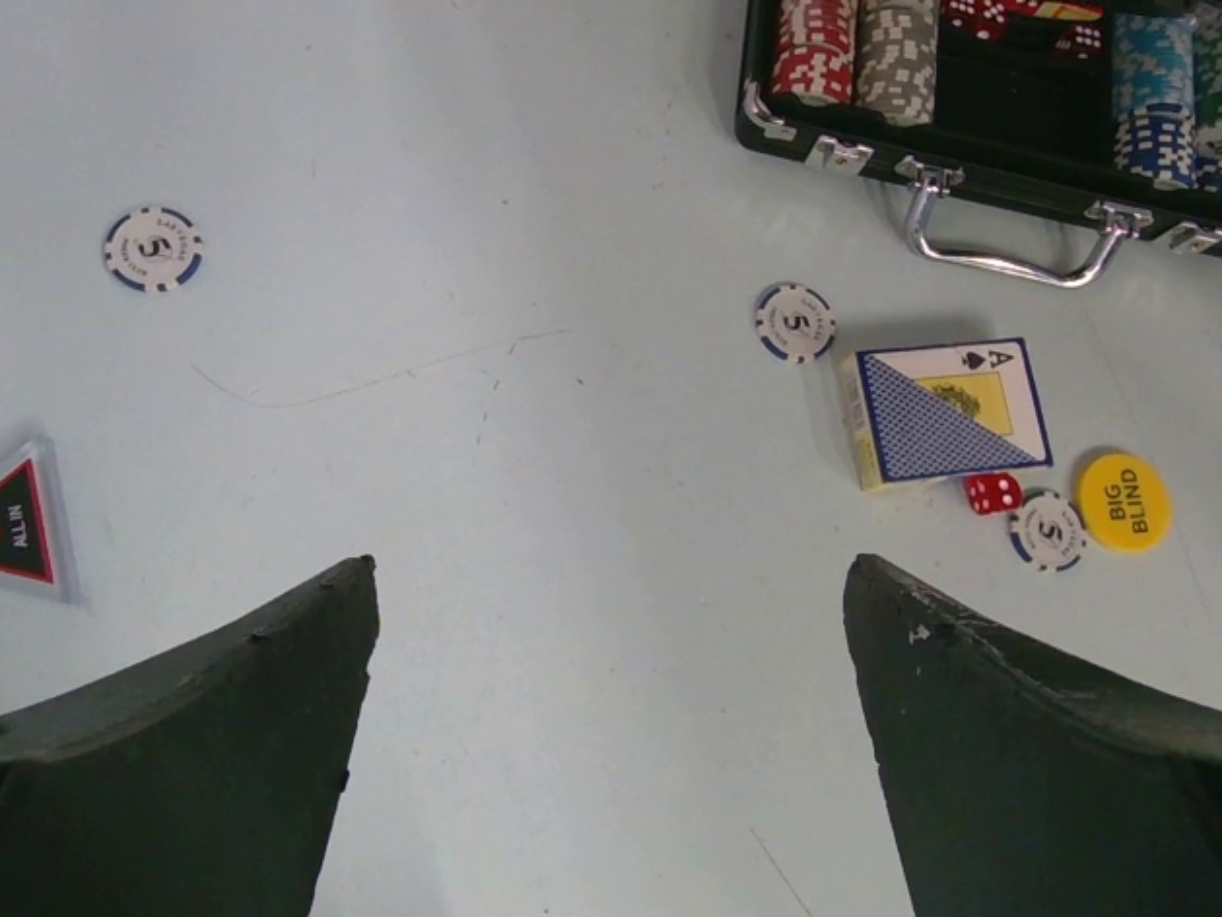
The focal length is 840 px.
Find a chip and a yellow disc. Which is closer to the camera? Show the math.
Chip: pixel (154, 243), depth ≈ 37.1 cm
Yellow disc: pixel (1121, 496), depth ≈ 41.8 cm
Depths: 37.1 < 41.8
Answer: chip
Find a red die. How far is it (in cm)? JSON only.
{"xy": [989, 490], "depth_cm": 40.5}
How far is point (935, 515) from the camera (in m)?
0.40
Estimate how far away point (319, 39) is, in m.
0.41
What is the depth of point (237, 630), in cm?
10.7
